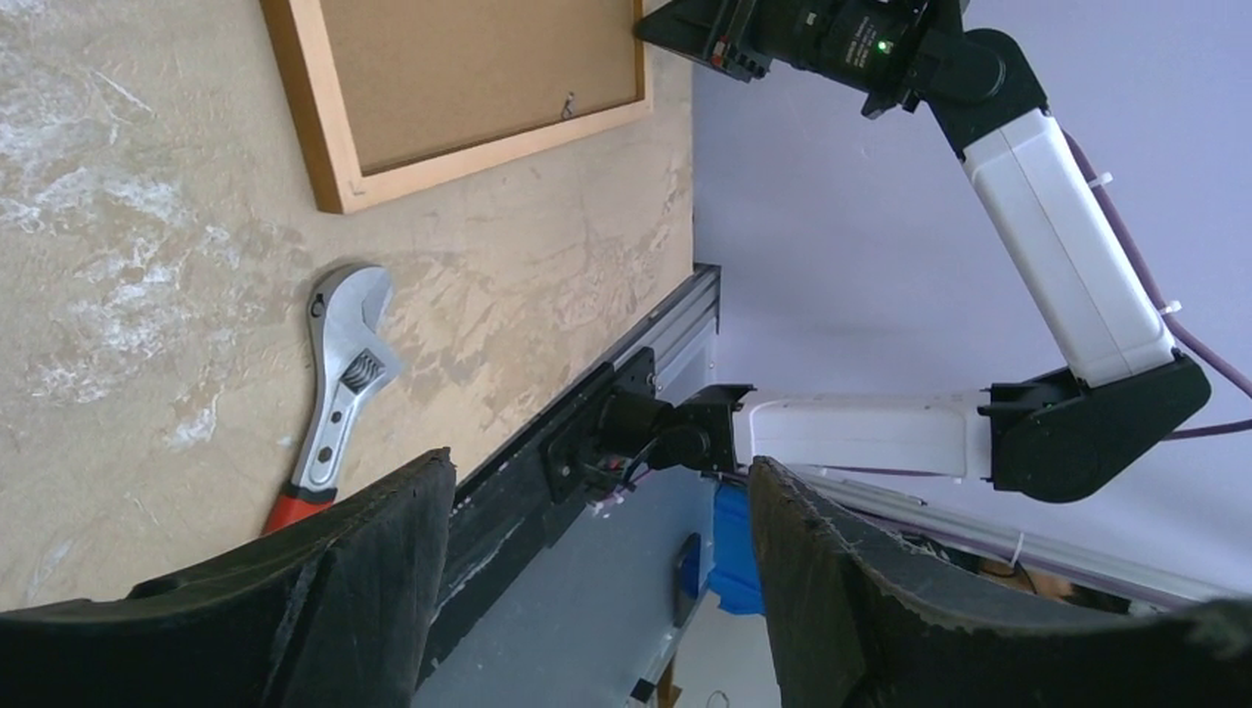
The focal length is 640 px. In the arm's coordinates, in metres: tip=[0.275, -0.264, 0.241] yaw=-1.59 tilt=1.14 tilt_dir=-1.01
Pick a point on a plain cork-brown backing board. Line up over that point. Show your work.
Plain cork-brown backing board: pixel (431, 81)
Where the gripper would land: (113, 331)
Gap right in the image ≈ 0.175 m
Gap up in the image ≈ 0.107 m
Image right, in the arm's axes = (cos(yaw), sin(yaw)) = (cos(-1.59), sin(-1.59)) = (-0.019, -1.000)
Image up, in the arm's axes = (-sin(yaw), cos(yaw)) = (1.000, -0.019)
Move = gap right * image right + gap up * image up = 0.175 * (-0.019, -1.000) + 0.107 * (1.000, -0.019) = (0.104, -0.177) m
Goal = tip + move = (0.275, -0.264) + (0.104, -0.177) = (0.379, -0.441) m
Distance to move = sqrt(0.104^2 + (-0.177)^2) = 0.205 m
Lined up before the move (within 0.02 m)? 0.205 >= 0.02, so no
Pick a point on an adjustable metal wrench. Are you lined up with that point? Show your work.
Adjustable metal wrench: pixel (353, 357)
Where the gripper would land: (113, 331)
Gap right in the image ≈ 0.099 m
Gap up in the image ≈ -0.037 m
Image right, in the arm's axes = (cos(yaw), sin(yaw)) = (cos(-1.59), sin(-1.59)) = (-0.019, -1.000)
Image up, in the arm's axes = (-sin(yaw), cos(yaw)) = (1.000, -0.019)
Move = gap right * image right + gap up * image up = 0.099 * (-0.019, -1.000) + (-0.037) * (1.000, -0.019) = (-0.039, -0.098) m
Goal = tip + move = (0.275, -0.264) + (-0.039, -0.098) = (0.236, -0.362) m
Distance to move = sqrt((-0.039)^2 + (-0.098)^2) = 0.105 m
Lined up (within 0.02 m)? 0.105 >= 0.02, so no
